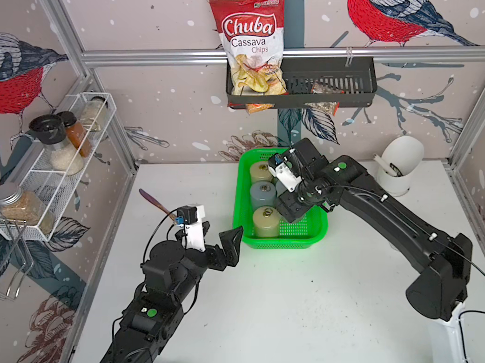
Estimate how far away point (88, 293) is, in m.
0.97
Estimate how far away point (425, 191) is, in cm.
114.8
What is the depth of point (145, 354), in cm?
51.7
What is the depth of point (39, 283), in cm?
80.3
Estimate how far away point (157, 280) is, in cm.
54.8
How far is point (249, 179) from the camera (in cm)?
109.3
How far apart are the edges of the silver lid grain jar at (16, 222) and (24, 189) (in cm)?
6.4
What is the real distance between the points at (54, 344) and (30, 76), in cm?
65.4
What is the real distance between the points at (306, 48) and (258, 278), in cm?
66.6
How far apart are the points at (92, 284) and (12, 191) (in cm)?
48.2
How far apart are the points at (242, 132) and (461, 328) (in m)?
0.87
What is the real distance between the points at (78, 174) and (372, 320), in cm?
79.9
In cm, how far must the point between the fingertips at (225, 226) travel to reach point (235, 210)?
21.9
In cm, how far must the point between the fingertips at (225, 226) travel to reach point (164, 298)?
22.3
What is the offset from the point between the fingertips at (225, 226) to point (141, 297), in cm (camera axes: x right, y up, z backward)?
-12.3, -10.7, 16.6
